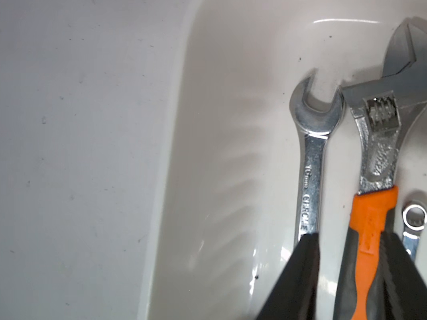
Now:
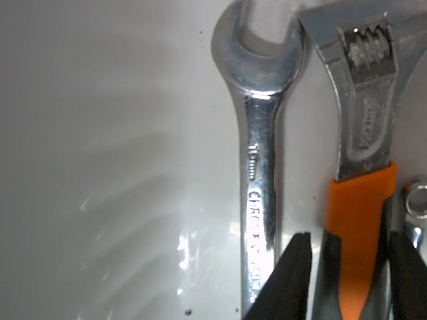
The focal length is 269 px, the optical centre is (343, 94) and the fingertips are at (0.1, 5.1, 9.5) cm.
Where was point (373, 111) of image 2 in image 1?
[383, 150]
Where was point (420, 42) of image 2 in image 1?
[414, 109]
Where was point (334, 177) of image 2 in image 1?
[356, 192]
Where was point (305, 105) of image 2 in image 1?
[343, 143]
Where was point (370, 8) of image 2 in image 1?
[383, 87]
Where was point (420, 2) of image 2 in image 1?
[413, 86]
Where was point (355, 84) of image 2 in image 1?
[373, 132]
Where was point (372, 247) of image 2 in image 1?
[378, 242]
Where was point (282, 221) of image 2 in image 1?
[322, 218]
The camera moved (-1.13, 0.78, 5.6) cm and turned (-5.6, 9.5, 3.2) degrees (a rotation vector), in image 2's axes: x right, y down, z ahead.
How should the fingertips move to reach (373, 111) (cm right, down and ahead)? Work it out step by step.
In image 1: (383, 150)
Lens distortion: small
Corrected for the turn = (383, 150) rotated by (5.6, -9.5, -3.2) degrees = (340, 121)
Parallax in x = 340 - 373 = -33 px
Pixels from centre = 340 - 343 = -3 px
Depth = (focal length * move right - pixels from centre * move ahead) / parallax = (269 * (-1.13) - (-3) * 5.6) / (-33) = (-303.97 - (-16.8)) / (-33) = -287.17 / (-33) = 8.7 cm
Right of the camera = (x - centre x) * depth / focal length = (373 - 343) * 8.7 / 269 = 1.0 cm
Down from the camera = (y - centre y) * depth / focal length = (111 - 94) * 8.7 / 269 = 0.5 cm
From the fingertips = (right, down, depth) - fingertips = (1.0, 0.5, 8.7) - (0.1, 5.1, 9.5) = (0.9, -4.6, -0.8) cm
Would closing now pinch that exact spot? no
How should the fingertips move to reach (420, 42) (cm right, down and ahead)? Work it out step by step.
In image 1: (414, 109)
Lens distortion: small
Corrected for the turn = (414, 109) rotated by (5.6, -9.5, -3.2) degrees = (368, 80)
Parallax in x = 368 - 420 = -52 px
Pixels from centre = 368 - 343 = 25 px
Depth = (focal length * move right - pixels from centre * move ahead) / parallax = (269 * (-1.13) - 25 * 5.6) / (-52) = (-303.97 - 140) / (-52) = -443.97 / (-52) = 8.5 cm
Right of the camera: about 2.4 cm
Down from the camera: about -1.5 cm
From the fingertips = (right, down, depth) - fingertips = (2.4, -1.5, 8.5) - (0.1, 5.1, 9.5) = (2.3, -6.6, -1.0) cm
Would closing now pinch that exact spot? no
